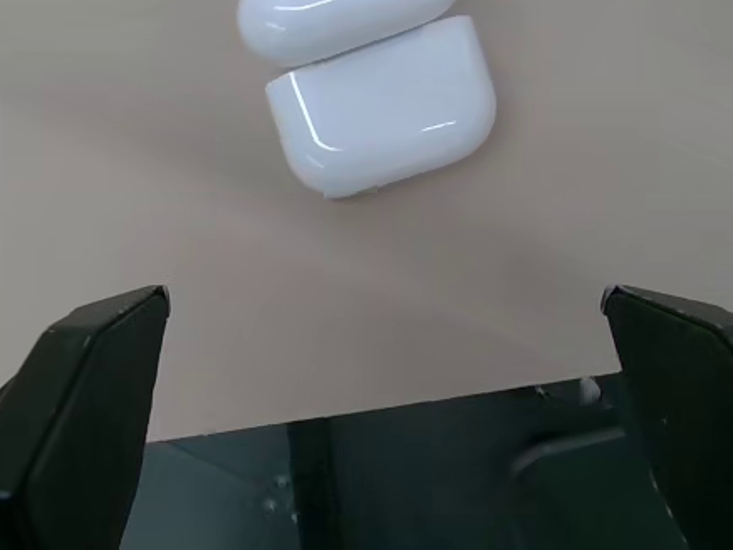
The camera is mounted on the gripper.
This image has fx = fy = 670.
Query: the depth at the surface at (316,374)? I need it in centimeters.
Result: approximately 15.9 cm
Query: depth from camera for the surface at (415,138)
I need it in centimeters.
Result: approximately 14.2 cm
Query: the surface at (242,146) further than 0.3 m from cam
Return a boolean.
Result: false
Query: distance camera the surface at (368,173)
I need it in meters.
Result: approximately 0.145 m
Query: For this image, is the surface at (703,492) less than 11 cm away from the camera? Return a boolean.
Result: true
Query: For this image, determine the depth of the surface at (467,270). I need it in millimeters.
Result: approximately 159 mm
